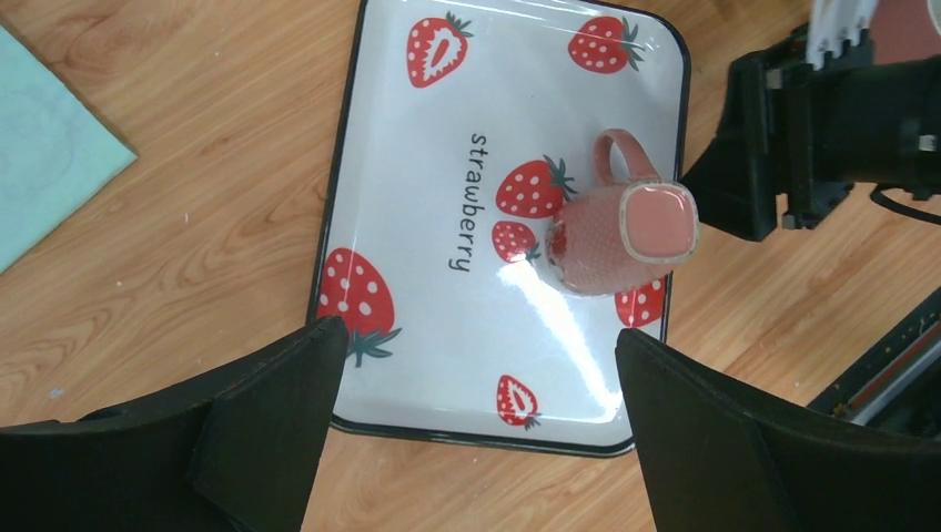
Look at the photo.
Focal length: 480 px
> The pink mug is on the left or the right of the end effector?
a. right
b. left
a. right
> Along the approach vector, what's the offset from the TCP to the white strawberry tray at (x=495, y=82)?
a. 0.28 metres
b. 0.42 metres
a. 0.28 metres
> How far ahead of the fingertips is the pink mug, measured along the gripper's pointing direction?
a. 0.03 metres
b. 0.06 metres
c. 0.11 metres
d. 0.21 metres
c. 0.11 metres
